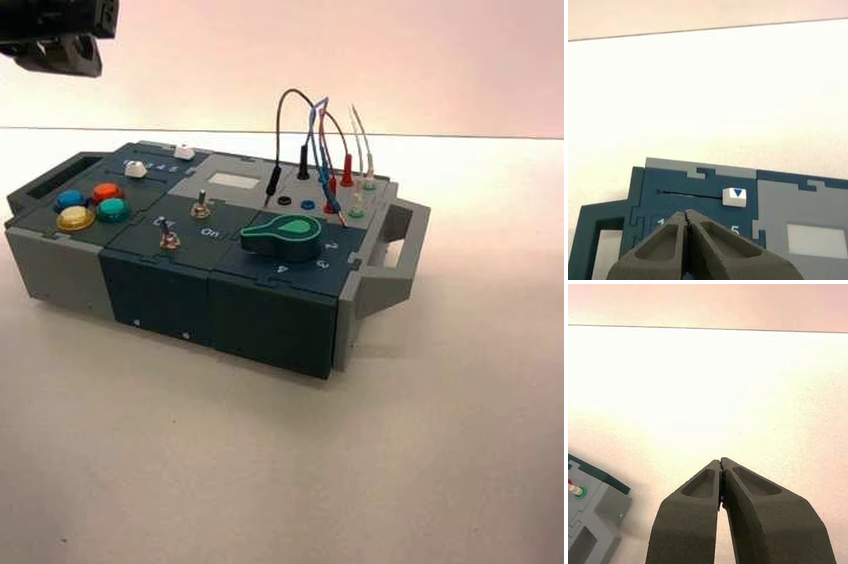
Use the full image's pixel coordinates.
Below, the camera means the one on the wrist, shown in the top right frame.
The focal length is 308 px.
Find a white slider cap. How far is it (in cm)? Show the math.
Location: (734, 196)
Endpoints: (722, 197), (746, 197)
Apparent size = 746 − 722 = 24 px
Physical size ≈ 1.9 cm
Distance = focal length × physical size / apparent size = 308 × 1.9 / 24 = 24.4 cm
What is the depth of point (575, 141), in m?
0.38
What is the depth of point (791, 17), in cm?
48.3
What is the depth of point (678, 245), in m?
0.10
